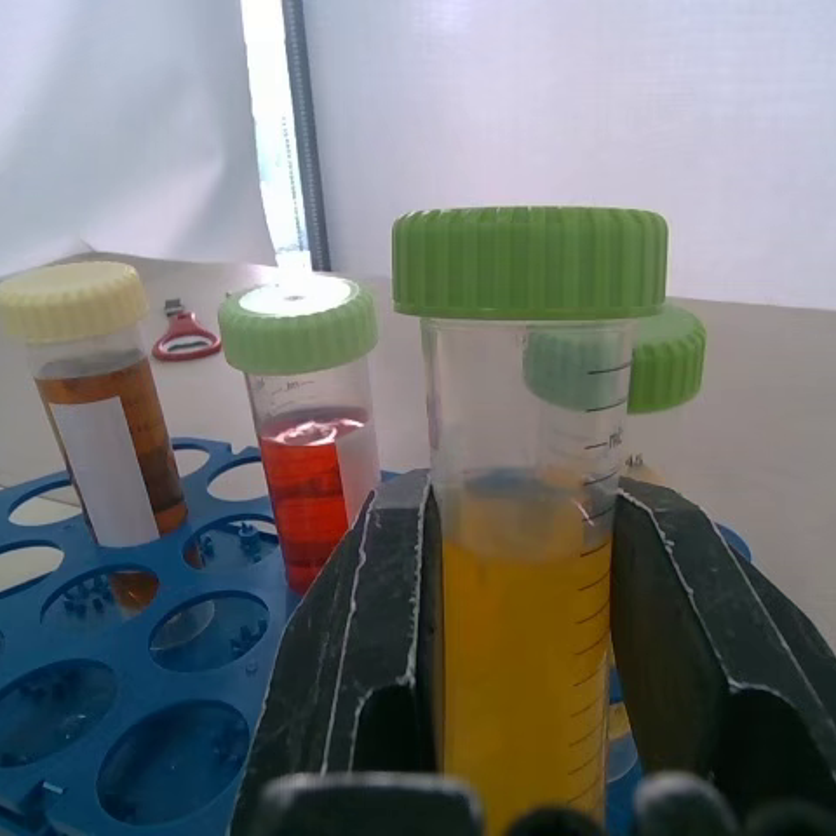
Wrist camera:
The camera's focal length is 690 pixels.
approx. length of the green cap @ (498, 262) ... 3.1 cm
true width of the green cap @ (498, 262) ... 1.1 cm
